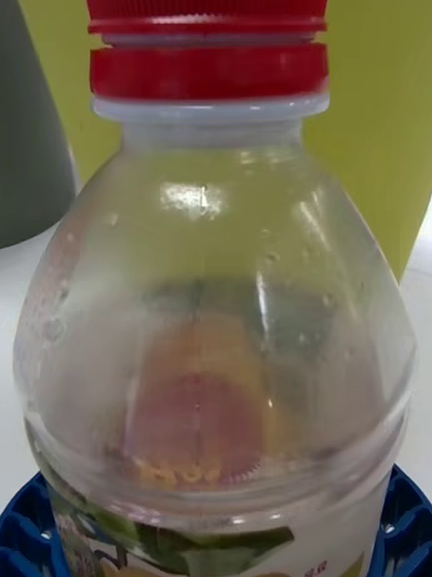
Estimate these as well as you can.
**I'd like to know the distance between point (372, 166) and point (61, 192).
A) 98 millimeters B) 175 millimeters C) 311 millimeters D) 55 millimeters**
C) 311 millimeters

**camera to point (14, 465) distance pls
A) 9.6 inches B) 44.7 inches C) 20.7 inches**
A) 9.6 inches

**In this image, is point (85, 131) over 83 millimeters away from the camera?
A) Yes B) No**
A) Yes

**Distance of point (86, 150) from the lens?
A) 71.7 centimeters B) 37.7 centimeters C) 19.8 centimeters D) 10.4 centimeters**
C) 19.8 centimeters

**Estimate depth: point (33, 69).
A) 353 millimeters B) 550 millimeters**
A) 353 millimeters

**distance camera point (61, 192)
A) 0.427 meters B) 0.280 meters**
A) 0.427 meters

